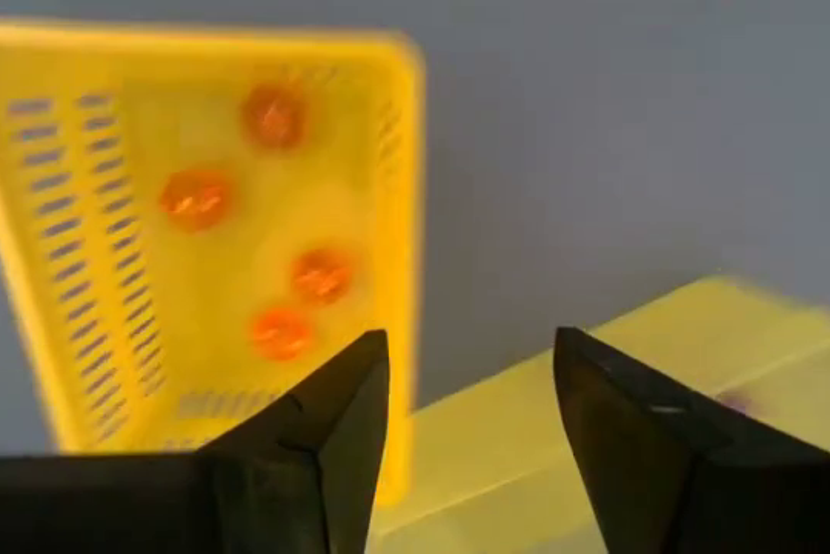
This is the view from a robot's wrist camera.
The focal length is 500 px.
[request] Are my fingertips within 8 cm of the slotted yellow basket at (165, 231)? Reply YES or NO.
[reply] NO
